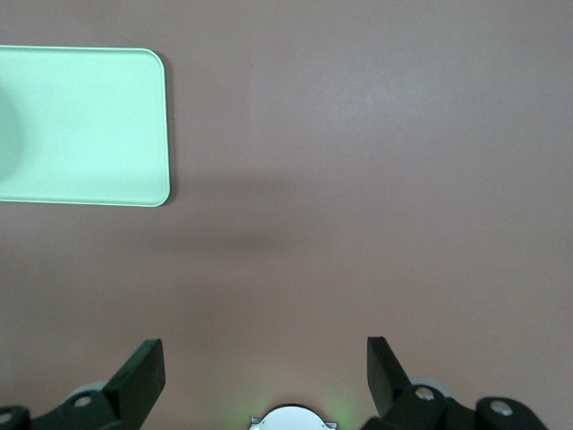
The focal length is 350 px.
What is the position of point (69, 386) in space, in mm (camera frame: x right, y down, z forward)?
(-472, 366, 739)

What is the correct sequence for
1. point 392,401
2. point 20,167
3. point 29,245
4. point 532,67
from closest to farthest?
point 392,401, point 532,67, point 20,167, point 29,245

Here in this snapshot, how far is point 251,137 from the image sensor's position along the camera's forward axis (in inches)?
23.49

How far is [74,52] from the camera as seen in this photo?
57.5cm

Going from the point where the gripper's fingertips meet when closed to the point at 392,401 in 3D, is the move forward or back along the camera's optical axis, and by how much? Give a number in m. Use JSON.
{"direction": "back", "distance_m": 0.050}

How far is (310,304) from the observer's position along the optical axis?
662 millimetres

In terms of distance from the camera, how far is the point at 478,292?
2.095 ft

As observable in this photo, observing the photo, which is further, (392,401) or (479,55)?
(479,55)

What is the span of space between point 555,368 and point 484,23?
64.5cm

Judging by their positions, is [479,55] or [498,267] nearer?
[479,55]

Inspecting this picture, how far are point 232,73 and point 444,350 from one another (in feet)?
2.119

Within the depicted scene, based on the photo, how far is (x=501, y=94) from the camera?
55.8 centimetres

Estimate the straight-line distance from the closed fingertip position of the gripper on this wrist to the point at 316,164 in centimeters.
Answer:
46.6

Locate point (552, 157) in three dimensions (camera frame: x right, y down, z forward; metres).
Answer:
(0.443, -0.099, 0.575)

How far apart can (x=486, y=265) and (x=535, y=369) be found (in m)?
0.246

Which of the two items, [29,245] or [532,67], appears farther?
[29,245]

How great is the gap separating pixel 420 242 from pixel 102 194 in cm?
58.5

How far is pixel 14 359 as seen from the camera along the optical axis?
0.730 metres

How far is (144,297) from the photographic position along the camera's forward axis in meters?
0.679

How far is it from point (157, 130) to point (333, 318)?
47.2 centimetres

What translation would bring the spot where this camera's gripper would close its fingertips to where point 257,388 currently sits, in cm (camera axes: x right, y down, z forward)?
(-5.4, 29.6, 55.0)

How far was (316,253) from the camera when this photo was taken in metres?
0.638

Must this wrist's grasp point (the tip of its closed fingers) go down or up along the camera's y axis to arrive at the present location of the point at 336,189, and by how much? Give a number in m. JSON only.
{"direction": "up", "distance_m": 0.107}

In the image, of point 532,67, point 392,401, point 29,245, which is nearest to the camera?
point 392,401

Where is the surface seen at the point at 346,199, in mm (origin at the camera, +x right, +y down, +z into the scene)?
(103, -30, 612)

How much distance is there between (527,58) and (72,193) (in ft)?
2.653

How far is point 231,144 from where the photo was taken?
1.972 ft
